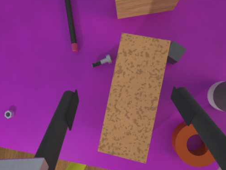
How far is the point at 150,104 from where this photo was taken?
0.535ft

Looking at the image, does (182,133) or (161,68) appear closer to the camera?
(161,68)

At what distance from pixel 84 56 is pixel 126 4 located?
0.107 metres

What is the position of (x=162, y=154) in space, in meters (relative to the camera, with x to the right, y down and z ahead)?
(0.082, 0.116, 0.228)

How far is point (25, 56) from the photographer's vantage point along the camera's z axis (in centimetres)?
25.8

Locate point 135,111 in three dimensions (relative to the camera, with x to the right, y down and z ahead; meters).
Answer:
(0.027, 0.032, 0.165)

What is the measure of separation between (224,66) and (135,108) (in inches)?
6.83

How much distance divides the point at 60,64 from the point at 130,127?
0.170 meters

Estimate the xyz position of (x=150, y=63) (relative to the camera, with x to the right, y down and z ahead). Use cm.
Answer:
(4.5, -2.6, 16.4)

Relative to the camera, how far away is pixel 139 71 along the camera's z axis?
0.543 feet

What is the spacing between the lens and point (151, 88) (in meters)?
0.164

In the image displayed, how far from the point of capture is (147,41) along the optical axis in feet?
0.543

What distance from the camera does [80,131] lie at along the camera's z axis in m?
0.243

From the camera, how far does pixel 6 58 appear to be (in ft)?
0.859

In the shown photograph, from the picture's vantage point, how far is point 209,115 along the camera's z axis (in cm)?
22.2

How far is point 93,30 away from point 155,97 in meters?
0.164

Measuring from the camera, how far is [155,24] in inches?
9.23

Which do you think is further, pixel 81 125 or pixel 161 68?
pixel 81 125

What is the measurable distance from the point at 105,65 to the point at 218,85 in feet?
0.588

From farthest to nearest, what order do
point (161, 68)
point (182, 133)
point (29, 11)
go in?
point (29, 11), point (182, 133), point (161, 68)

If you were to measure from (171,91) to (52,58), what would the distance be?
0.218 metres

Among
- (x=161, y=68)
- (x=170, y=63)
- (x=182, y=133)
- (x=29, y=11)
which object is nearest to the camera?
(x=161, y=68)
